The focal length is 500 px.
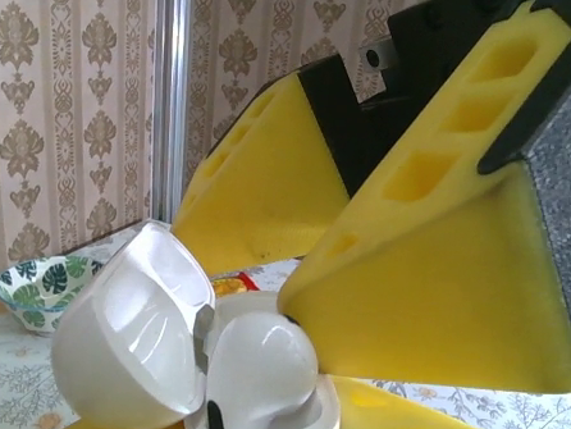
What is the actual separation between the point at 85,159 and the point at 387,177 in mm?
714

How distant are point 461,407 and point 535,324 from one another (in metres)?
0.484

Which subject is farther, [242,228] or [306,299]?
[242,228]

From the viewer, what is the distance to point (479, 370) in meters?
0.069

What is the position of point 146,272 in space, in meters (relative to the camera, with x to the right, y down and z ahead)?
(-0.022, 0.009, 0.078)

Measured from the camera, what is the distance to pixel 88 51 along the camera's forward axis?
0.678 meters

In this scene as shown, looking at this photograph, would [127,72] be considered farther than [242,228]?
Yes

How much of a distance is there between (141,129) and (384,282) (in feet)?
2.660

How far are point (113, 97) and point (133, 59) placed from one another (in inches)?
2.82

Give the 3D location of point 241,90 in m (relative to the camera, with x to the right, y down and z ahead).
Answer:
(-0.072, -0.200, 0.804)

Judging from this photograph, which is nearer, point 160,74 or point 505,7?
point 505,7

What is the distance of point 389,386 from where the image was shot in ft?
1.678

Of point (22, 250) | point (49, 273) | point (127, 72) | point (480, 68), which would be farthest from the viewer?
point (127, 72)

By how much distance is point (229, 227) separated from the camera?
0.456 ft

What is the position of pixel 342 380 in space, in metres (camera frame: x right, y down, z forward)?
(0.009, 0.027, 0.081)

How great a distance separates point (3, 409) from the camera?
16.13 inches

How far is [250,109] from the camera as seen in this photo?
0.155 m

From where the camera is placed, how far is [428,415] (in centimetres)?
7.3

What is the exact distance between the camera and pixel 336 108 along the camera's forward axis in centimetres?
14.9

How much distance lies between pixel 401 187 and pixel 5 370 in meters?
0.498

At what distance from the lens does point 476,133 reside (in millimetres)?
70

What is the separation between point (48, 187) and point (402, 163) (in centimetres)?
68.0

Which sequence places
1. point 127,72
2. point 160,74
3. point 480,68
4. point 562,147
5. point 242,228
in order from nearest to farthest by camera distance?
point 562,147 < point 480,68 < point 242,228 < point 127,72 < point 160,74
